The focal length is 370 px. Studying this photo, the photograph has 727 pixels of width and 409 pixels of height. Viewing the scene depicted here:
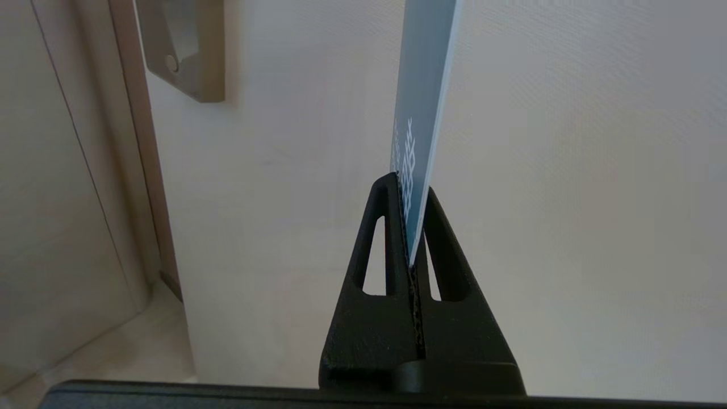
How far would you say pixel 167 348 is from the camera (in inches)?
35.73

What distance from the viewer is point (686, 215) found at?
6.18 inches

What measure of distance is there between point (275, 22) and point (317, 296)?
25.1cm

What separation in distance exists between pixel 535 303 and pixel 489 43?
15.4 centimetres

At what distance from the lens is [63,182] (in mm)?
634

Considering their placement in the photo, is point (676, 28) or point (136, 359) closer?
point (676, 28)

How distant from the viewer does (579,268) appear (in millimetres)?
197

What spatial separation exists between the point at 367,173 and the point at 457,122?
0.248ft

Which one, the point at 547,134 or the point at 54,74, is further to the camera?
the point at 54,74

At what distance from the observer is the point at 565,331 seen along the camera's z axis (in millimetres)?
222

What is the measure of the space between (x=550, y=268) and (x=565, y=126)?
8.4 cm

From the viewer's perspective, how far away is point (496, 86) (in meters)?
0.175

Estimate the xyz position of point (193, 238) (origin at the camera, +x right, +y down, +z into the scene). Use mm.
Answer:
(-221, 43, 473)

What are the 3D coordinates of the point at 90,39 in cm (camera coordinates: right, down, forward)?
(-44.0, -26.5, 58.2)

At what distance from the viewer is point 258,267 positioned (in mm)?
410

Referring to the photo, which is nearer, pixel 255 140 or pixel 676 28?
pixel 676 28

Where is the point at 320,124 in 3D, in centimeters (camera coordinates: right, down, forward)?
(-3.1, -5.5, 25.1)

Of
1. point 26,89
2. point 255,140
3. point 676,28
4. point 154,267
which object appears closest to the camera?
point 676,28

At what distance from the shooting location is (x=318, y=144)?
0.854 feet

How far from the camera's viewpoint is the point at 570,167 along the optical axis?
0.571 ft

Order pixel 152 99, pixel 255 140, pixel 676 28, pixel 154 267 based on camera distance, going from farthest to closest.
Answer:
pixel 154 267
pixel 152 99
pixel 255 140
pixel 676 28

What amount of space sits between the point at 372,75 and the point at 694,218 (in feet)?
0.550

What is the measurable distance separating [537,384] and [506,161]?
0.560ft
